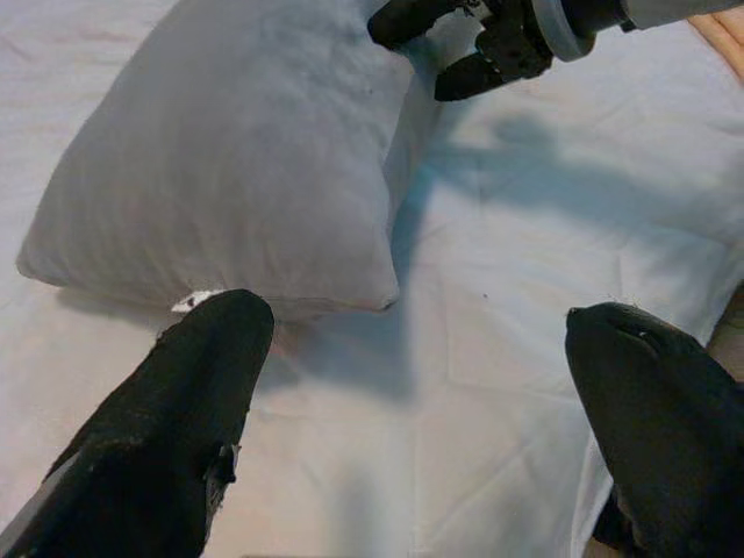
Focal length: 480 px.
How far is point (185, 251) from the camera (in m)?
0.228
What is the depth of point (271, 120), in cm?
21.5
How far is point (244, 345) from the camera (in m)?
0.087
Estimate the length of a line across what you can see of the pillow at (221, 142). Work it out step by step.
Physical span ≈ 18.0 cm
Edge pixels: (94, 111), (405, 189)
Span in pixels = √((405 - 94)² + (189 - 111)²) = 321 px
